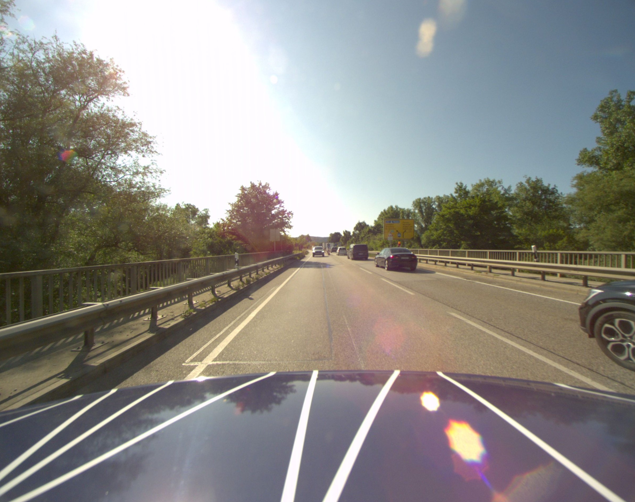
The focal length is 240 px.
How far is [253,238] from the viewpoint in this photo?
1185 inches

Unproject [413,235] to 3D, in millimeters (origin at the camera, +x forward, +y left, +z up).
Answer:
(31069, -12311, 1995)

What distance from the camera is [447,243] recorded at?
25526 millimetres

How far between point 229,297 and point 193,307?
1.36 metres

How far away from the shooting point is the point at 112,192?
1176cm

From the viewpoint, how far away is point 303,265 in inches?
849

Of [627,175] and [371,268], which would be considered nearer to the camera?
[371,268]

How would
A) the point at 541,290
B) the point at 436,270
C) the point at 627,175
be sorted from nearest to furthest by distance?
1. the point at 541,290
2. the point at 436,270
3. the point at 627,175

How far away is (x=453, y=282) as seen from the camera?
1039 centimetres

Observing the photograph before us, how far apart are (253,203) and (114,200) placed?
17069 mm

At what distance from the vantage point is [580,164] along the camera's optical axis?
31414 mm

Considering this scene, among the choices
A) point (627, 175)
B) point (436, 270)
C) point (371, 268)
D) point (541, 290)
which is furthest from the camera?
point (627, 175)

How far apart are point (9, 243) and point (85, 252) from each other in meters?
2.28

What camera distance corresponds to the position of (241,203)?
2912 cm

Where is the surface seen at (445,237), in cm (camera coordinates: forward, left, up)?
(2539, -1344, 144)

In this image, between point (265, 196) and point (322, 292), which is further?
point (265, 196)

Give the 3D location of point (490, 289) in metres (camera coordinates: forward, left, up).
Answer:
(8.73, -6.25, -1.38)

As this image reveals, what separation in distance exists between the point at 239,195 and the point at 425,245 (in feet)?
73.9

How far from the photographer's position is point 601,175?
2669 cm

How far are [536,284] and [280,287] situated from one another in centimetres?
945

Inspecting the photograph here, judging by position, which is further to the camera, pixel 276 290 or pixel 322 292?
pixel 276 290

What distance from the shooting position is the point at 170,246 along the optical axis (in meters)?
11.3

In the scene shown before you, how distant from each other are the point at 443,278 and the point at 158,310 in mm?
11796
